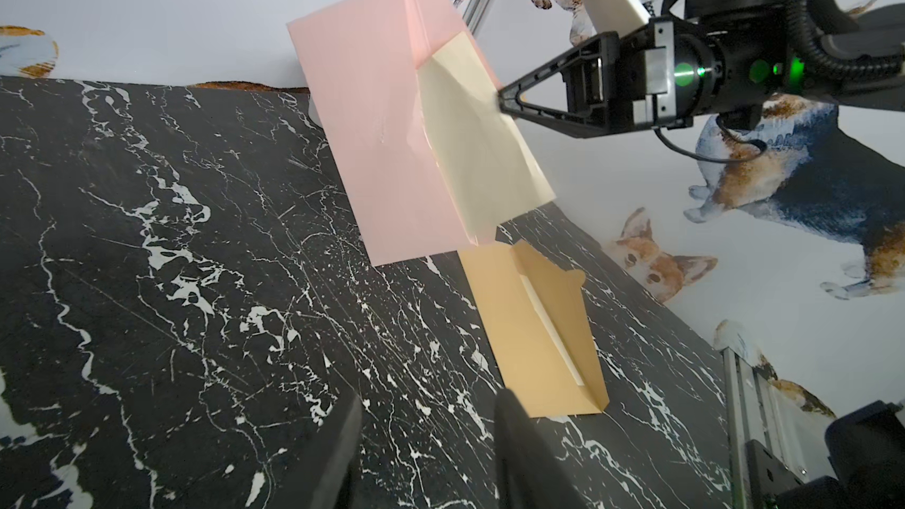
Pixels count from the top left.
Suppose a hand presses on the camera-view left side of the brown envelope and shoves it sideways; will the brown envelope go toward the gripper or away from the gripper? Return JSON. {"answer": "away from the gripper"}
Suppose someone nudged the brown envelope closer to the gripper. In the camera's view, would it shift right or left? Return JSON. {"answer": "left"}
